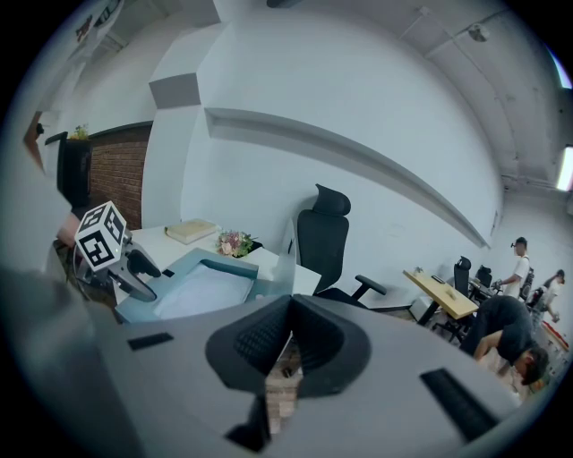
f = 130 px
what's the real distance the black office chair seen at column 327, row 241 to the spot at column 283, row 101
No need to be exact.
903 mm
How far off is the spot at column 271, row 303 from whoever took this picture? No need to be exact.
87 mm
